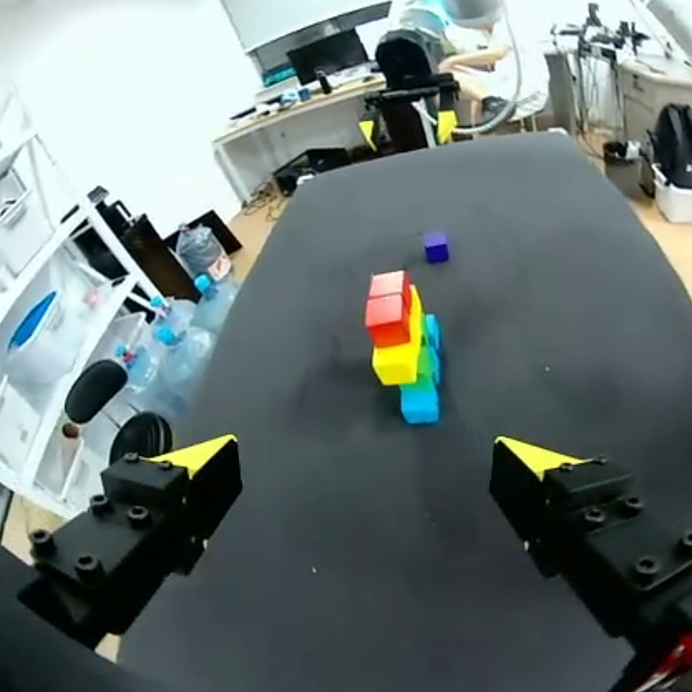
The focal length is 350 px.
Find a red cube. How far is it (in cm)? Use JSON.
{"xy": [385, 311], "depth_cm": 27.6}
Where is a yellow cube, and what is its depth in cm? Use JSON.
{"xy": [397, 364], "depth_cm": 27.8}
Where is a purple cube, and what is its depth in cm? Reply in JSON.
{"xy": [437, 253], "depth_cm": 46.6}
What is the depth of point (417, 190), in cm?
64.3
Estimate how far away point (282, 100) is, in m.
2.39
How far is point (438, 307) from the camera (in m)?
0.42
